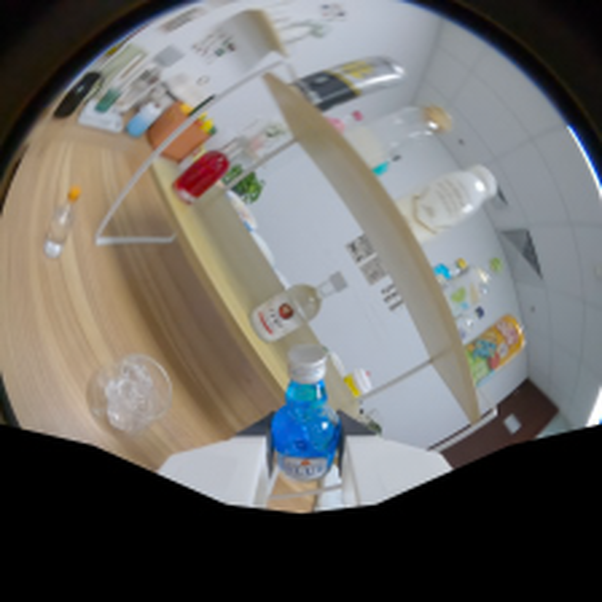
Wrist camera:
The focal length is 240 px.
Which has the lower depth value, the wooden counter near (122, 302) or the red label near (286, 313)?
the red label
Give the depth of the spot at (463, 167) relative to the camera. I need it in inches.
61.2 in
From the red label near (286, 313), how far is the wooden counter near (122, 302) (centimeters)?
23.8 cm
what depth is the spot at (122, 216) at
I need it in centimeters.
31.2 cm
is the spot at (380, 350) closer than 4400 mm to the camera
yes
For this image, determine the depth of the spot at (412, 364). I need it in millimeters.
2049 mm
